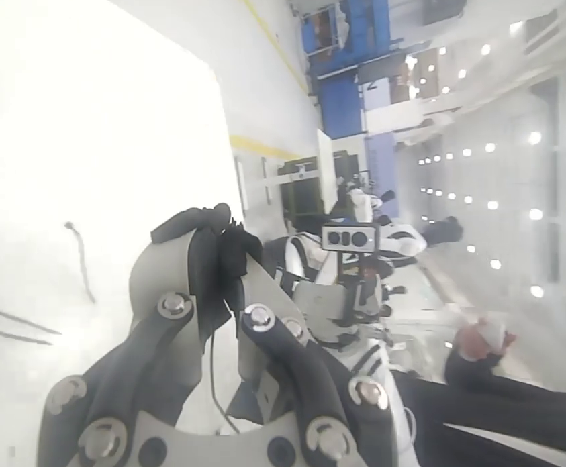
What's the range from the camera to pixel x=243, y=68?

9.2 feet

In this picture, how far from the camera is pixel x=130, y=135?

1.1 feet

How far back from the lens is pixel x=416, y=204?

21.4 feet

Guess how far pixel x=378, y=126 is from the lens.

19.8 feet

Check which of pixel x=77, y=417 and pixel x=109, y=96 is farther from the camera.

pixel x=109, y=96

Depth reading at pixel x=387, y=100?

19.4 feet

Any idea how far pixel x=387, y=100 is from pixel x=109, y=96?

20.7 feet

